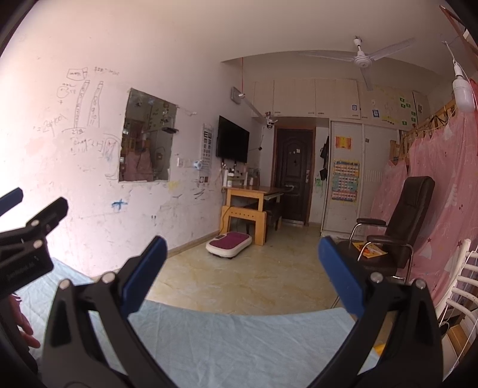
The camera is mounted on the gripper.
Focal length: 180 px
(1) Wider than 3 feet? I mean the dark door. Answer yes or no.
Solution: No
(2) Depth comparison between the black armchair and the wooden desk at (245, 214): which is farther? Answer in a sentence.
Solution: When the black armchair and the wooden desk are compared by camera distance, the farther is the wooden desk.
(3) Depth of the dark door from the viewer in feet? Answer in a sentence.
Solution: From where the picture was taken, the dark door is about 11 feet away.
